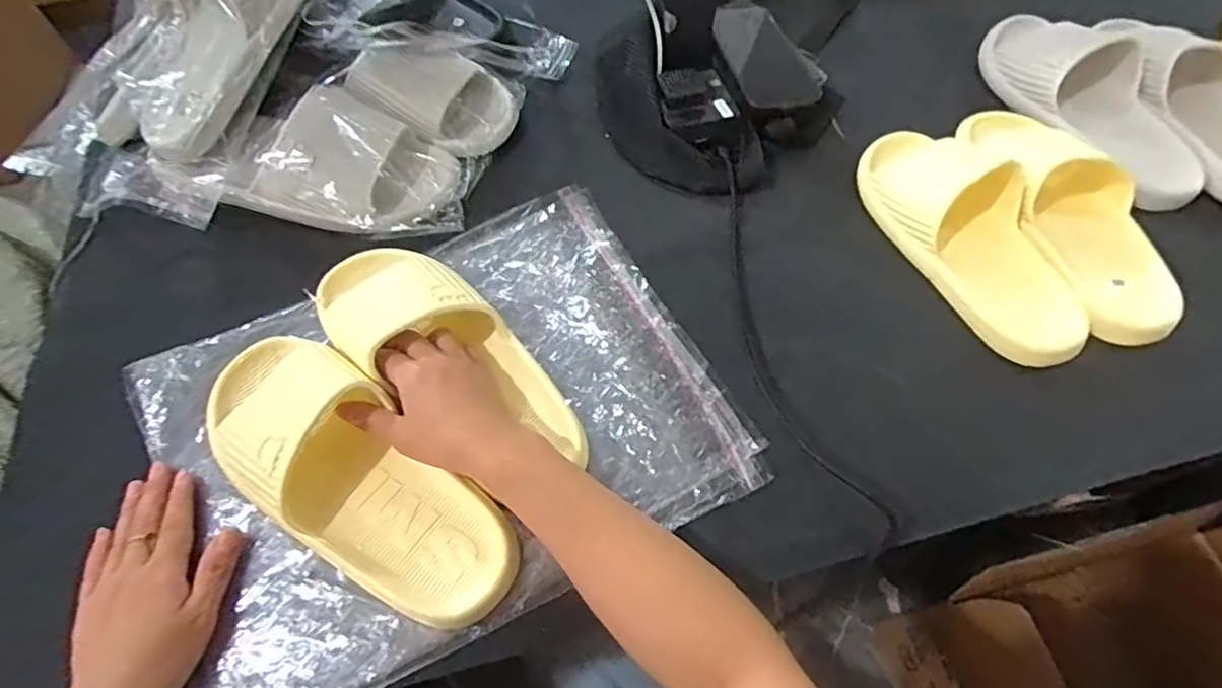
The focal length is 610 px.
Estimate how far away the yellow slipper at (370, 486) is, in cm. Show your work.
Edge pixels: (224, 367), (501, 600)
Actual span across the line of sight ~ 24.5 cm
Span in the image = sqrt((501 - 224)**2 + (600 - 367)**2) = 362 px
Distance = focal length * actual span / span in the image = 610 * 24.5 / 362 = 41.3 cm
